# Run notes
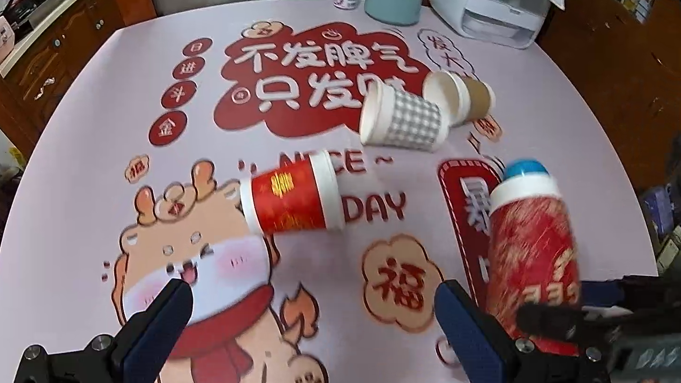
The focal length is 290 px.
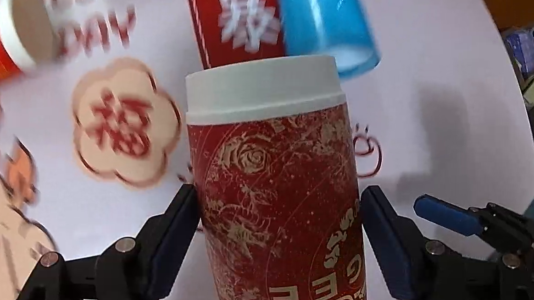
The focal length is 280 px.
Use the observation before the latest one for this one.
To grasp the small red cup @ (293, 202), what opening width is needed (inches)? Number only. 2.2
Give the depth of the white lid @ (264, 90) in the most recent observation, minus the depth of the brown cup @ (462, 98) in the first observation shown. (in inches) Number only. -7.7
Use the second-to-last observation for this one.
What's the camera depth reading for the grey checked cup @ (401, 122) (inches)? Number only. 10.9
